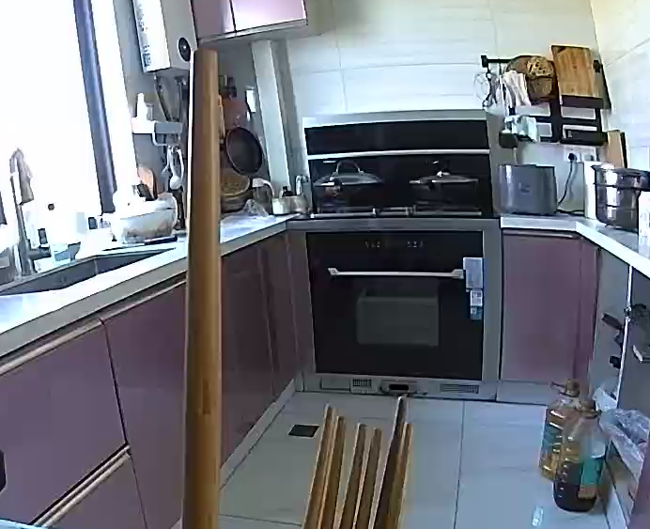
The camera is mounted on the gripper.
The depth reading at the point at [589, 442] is 1.60 m.
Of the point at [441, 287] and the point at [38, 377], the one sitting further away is the point at [441, 287].
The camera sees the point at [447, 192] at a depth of 2.45 m.
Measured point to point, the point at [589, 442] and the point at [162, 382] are 1.28 m apart.
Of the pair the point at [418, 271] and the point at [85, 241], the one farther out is the point at [418, 271].
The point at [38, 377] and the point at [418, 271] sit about 1.71 m from each other.
